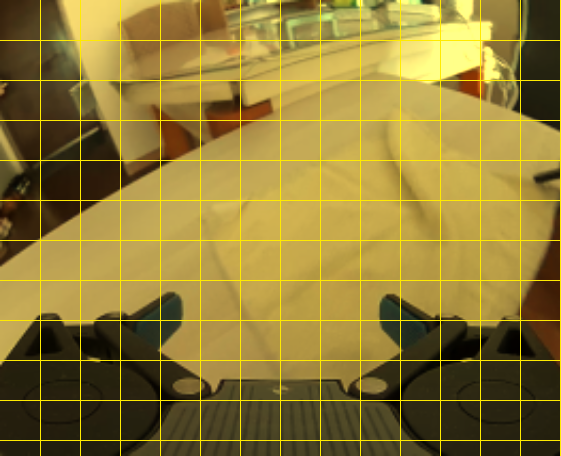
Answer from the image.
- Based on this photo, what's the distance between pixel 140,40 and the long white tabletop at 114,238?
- 1.443 meters
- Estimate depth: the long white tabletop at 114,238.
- 0.289 meters
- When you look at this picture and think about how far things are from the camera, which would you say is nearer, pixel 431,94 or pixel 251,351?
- Pixel 251,351
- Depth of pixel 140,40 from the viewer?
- 1.233 meters
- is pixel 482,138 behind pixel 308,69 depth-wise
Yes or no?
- No
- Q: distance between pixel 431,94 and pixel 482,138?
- 0.148 meters
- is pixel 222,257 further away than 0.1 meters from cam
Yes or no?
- Yes
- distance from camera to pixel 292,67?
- 0.410 meters
